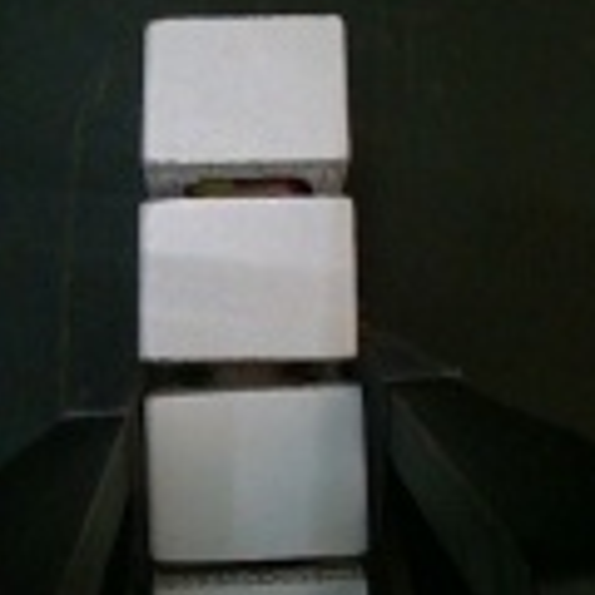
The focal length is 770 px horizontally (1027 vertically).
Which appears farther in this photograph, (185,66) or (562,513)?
(185,66)

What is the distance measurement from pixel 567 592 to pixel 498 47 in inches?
5.02

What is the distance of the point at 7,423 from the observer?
0.554 ft

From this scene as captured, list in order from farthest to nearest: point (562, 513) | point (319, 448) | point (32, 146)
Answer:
point (32, 146)
point (319, 448)
point (562, 513)

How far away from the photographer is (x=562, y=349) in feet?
0.603

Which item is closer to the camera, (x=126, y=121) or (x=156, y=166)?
(x=156, y=166)

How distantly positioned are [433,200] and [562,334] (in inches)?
1.47

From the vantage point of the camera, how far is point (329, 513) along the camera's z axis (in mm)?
129

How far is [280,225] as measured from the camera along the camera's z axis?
13.1cm

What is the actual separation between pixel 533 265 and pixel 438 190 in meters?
0.025

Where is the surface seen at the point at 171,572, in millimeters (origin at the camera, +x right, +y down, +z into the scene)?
(-21, 34, 127)

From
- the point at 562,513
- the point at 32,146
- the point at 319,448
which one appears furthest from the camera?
the point at 32,146

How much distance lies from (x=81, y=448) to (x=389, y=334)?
0.299 feet

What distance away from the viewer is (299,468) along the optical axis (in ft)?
0.422

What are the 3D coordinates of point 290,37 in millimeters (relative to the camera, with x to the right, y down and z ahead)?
(-1, -34, 134)

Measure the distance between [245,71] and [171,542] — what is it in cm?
6.1

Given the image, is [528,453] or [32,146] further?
[32,146]

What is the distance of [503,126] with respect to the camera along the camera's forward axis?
0.602 feet

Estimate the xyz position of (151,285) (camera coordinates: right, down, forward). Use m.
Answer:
(-0.025, -0.002, 0.129)

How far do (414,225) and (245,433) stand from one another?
70 mm

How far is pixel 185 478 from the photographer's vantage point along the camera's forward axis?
126 mm

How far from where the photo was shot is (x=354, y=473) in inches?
5.10

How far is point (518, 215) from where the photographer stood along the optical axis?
0.601 ft
